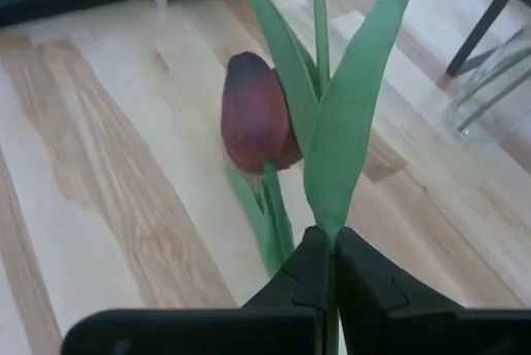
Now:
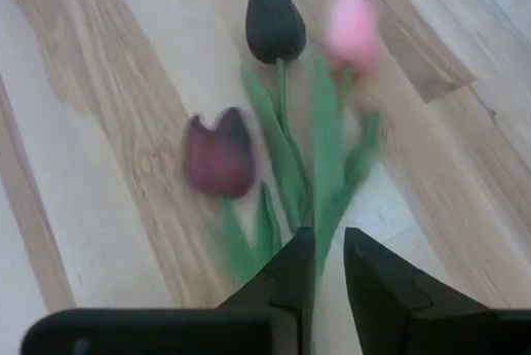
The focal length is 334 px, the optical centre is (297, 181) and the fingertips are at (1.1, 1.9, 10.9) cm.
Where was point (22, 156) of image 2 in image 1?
[27, 250]
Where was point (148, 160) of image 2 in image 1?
[148, 243]
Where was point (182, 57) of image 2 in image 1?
[174, 157]
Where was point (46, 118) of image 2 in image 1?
[53, 214]
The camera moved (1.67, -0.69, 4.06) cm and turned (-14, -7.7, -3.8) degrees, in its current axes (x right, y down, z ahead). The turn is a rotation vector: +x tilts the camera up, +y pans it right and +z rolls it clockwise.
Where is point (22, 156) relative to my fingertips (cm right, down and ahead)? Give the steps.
In image 1: (27, 250)
Lens distortion: small
Without the rotation = (27, 250) rotated by (14, 7.7, 3.8) degrees = (96, 150)
Disparity in x = 96 − 22 = 74 px
Pixels from centre = 96 − 297 = -201 px
Depth = (focal length × move right − pixels from centre × move ahead) / disparity = (334 × 1.67 − (-201) × 4.06) / 74 = (557.78 − (-816.06)) / 74 = 1373.84 / 74 = 18.6 cm
Right of the camera ≈ -15.6 cm
Down from the camera ≈ -1.4 cm
From the fingertips = (right, down, depth) − fingertips = (-15.6, -1.4, 18.6) − (1.1, 1.9, 10.9) = (-16.7, -3.3, 7.7) cm
Between the fingers? no
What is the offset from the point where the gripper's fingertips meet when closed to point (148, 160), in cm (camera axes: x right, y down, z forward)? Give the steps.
In image 1: (148, 243)
Lens distortion: small
Without the rotation = (148, 243) rotated by (14, 7.7, 3.8) degrees = (200, 152)
Disparity in x = 200 − 148 = 52 px
Pixels from centre = 200 − 297 = -97 px
Depth = (focal length × move right − pixels from centre × move ahead) / disparity = (334 × 1.67 − (-97) × 4.06) / 52 = (557.78 − (-393.82)) / 52 = 951.6 / 52 = 18.3 cm
Right of the camera = (x − centre x) × depth / focal length = (148 − 297) × 18.3 / 334 = -8.2 cm
Down from the camera = (y − centre y) × depth / focal length = (160 − 181) × 18.3 / 334 = -1.2 cm
From the fingertips = (right, down, depth) − fingertips = (-8.2, -1.2, 18.3) − (1.1, 1.9, 10.9) = (-9.3, -3.1, 7.4) cm
Between the fingers? no
